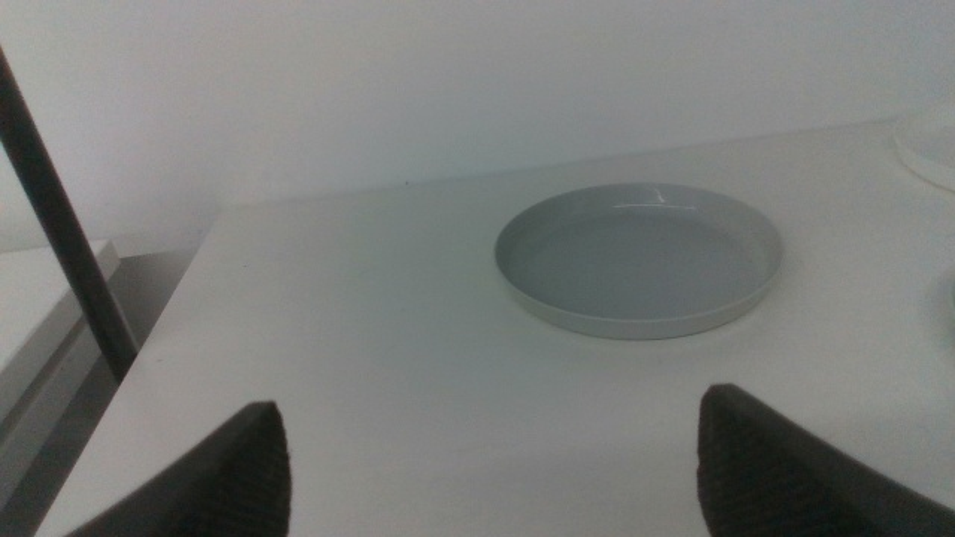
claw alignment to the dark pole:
25 centimetres to the left and 0 centimetres up
